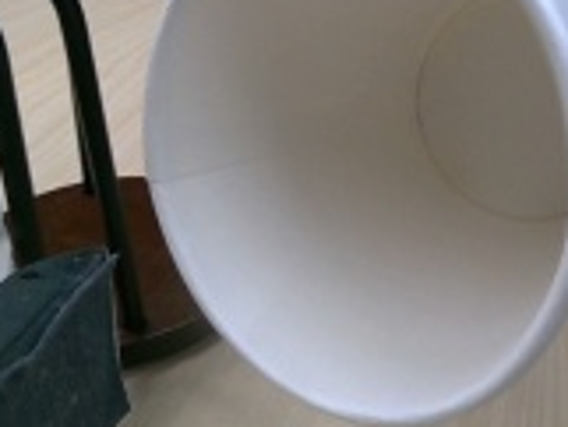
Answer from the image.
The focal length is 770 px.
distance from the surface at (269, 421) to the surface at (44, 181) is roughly 179 millimeters
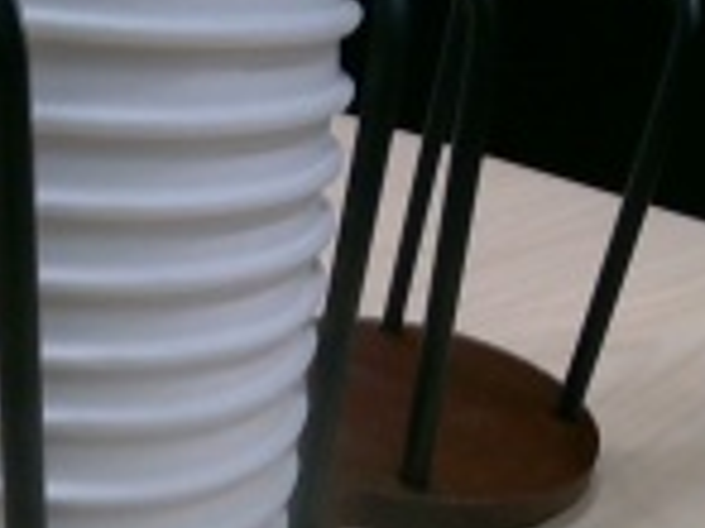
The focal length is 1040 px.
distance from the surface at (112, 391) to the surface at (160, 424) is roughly 10 millimeters
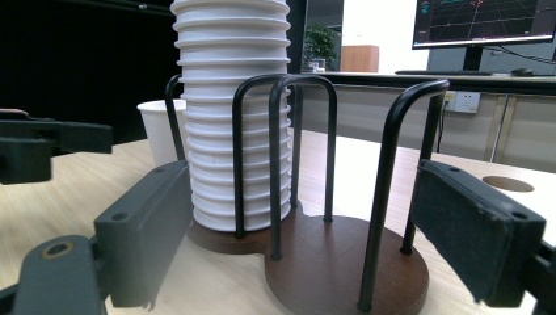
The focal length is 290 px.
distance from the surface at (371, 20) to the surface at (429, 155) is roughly 4604 millimeters
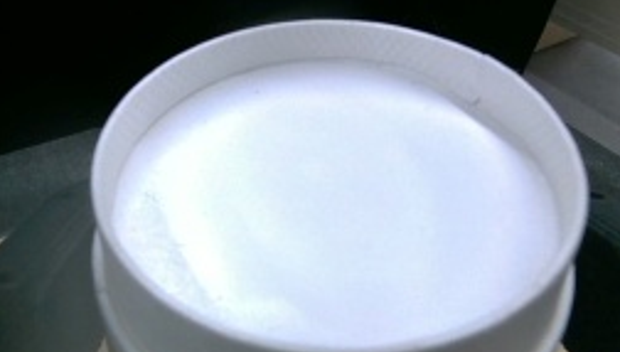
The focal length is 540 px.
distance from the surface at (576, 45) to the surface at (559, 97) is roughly 301 millimeters
